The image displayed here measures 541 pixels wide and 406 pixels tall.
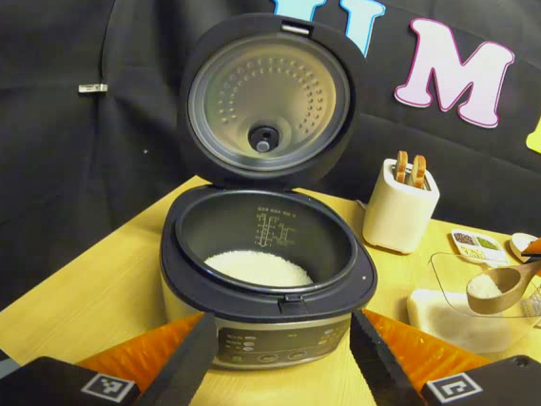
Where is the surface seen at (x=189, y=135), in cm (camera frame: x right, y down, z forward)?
(-10.1, -9.3, 35.9)

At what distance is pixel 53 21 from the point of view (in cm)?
48.6

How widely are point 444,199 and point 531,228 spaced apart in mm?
425

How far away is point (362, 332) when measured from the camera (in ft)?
0.408

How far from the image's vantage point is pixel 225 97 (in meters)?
0.347

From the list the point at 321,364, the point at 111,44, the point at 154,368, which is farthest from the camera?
the point at 111,44

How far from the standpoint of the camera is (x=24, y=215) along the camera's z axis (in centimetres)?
62.5

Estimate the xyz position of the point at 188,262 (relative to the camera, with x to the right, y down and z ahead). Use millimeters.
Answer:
(-75, 63, 269)

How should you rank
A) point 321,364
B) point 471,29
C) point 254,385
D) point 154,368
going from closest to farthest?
point 154,368
point 254,385
point 321,364
point 471,29

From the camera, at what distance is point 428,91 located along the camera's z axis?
70.0 cm

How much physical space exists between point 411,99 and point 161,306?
79.6 cm

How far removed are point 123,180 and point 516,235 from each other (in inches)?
49.06

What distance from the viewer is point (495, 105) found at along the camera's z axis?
26.07 inches

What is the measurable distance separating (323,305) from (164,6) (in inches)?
38.27

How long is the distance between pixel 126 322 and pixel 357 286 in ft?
0.951

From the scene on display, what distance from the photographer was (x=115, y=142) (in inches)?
33.74

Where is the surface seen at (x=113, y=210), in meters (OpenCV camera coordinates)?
(-0.530, 0.039, 0.933)

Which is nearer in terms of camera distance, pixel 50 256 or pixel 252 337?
pixel 252 337

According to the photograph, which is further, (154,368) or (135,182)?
(135,182)

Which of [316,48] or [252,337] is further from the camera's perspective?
[316,48]

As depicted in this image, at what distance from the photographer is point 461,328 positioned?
13.83 inches

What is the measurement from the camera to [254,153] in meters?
0.403

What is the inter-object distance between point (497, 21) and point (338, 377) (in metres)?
1.048
